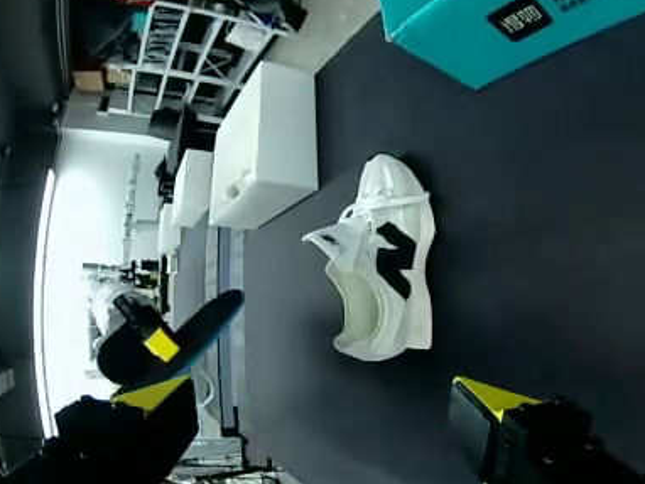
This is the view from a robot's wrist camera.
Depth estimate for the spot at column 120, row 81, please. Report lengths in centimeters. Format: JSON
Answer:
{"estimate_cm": 391.4}
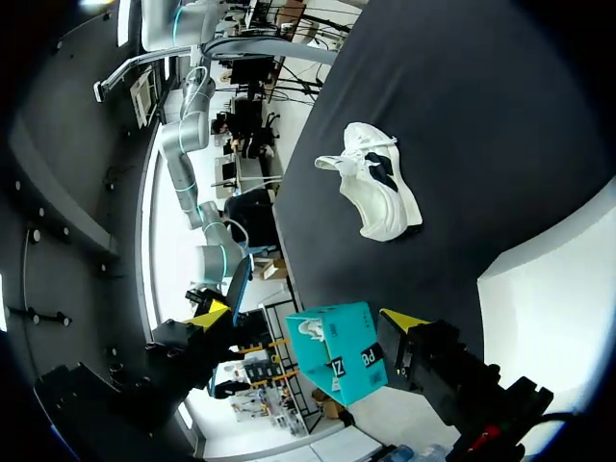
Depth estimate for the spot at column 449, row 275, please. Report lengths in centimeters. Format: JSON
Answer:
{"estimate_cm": 30.3}
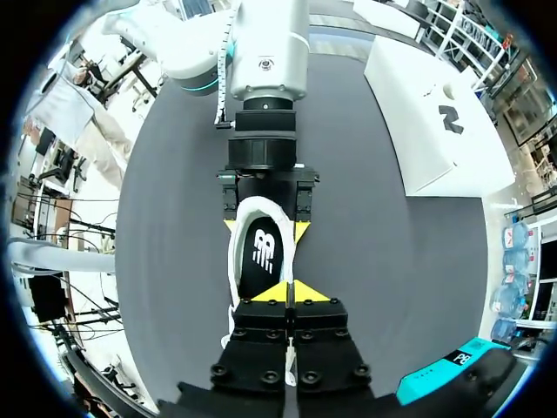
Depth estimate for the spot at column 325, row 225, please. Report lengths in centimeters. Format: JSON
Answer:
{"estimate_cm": 29.5}
